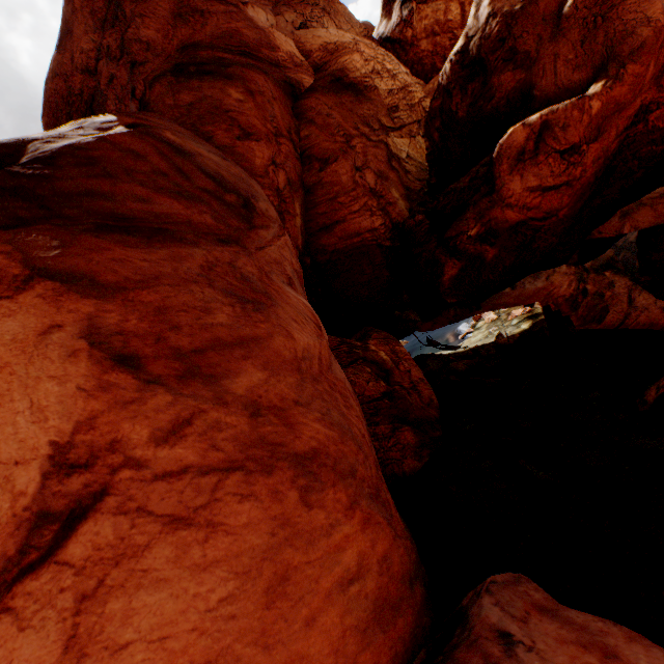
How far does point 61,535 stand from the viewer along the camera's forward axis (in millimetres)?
5164

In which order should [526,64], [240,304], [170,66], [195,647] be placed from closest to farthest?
[195,647], [240,304], [526,64], [170,66]

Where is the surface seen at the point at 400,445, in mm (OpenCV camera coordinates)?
(2823, 4649, 13586)

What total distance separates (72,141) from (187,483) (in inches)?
375

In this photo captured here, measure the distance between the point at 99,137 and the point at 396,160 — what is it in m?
15.8

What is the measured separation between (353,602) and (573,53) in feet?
56.1

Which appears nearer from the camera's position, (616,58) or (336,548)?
(336,548)

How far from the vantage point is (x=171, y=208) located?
902 centimetres

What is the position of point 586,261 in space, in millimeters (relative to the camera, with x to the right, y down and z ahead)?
(14720, -4047, 19188)

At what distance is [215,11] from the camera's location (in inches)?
677

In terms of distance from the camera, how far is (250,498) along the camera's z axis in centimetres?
606

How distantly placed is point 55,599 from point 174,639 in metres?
1.82

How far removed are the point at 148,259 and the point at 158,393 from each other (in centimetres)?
312

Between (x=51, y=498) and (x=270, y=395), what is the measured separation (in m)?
3.93

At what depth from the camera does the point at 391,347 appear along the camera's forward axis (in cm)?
1683

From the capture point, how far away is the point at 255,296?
8.46m

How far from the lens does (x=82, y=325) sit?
6.11 m

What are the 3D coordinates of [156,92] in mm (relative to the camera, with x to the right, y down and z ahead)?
(-8235, -11199, 15547)

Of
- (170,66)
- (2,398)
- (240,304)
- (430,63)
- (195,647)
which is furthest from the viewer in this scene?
(430,63)

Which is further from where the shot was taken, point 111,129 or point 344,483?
point 111,129

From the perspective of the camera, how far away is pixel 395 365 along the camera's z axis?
16016mm

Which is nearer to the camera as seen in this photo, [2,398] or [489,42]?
[2,398]

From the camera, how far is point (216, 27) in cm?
1708
